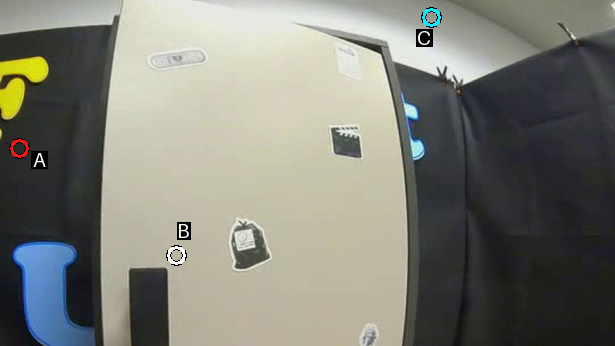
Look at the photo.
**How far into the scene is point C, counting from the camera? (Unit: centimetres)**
The camera is 153 cm from point C.

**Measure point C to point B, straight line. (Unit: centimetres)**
My estimate is 170 cm.

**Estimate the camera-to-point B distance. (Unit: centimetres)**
Close to 32 cm.

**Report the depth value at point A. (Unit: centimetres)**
The depth is 72 cm.

